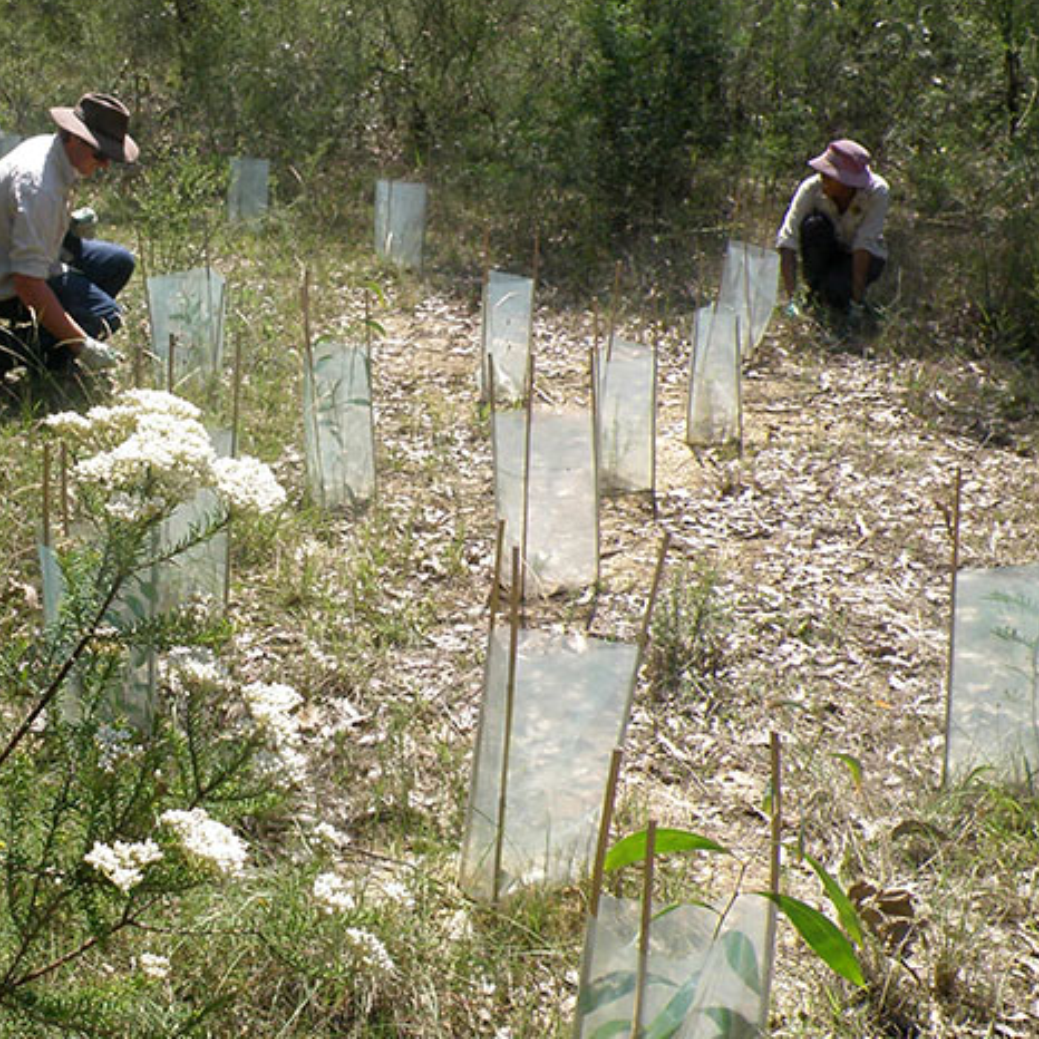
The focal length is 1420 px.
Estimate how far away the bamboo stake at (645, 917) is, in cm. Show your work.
Endpoints: (651, 821), (637, 1038)
Physical size ~ 30.1 cm
Apparent size = sqrt((651 - 637)**2 + (1038 - 821)**2) = 217 px
Distance = focal length * physical size / apparent size = 1420 * 30.1 / 217 = 197.0 cm
